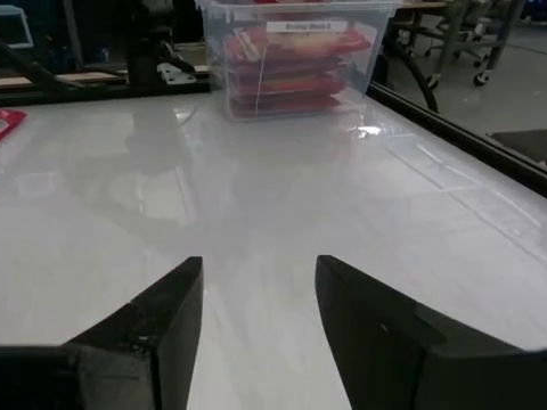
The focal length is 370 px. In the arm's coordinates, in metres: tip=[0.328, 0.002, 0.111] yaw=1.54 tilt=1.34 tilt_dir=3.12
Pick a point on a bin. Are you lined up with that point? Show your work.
Bin: pixel (293, 50)
Going straight down, the gripper lands: below the picture
Gap right in the picture ≈ 0.075 m
Gap up in the picture ≈ 0.412 m
Picture right, in the arm's axes = (cos(yaw), sin(yaw)) = (cos(1.54), sin(1.54)) = (0.031, 1.000)
Picture up, in the arm's axes = (-sin(yaw), cos(yaw)) = (-1.000, 0.031)
Move = gap right × picture right + gap up × picture up = 0.075 × (0.031, 1.000) + 0.412 × (-1.000, 0.031) = (-0.410, 0.088) m
Goal = tip + move = (0.328, 0.002) + (-0.410, 0.088) = (-0.082, 0.090) m
Distance to move = √((-0.410)² + 0.088²) = 0.419 m
Lined up (within 0.02 m)? 0.419 ≥ 0.02, so no
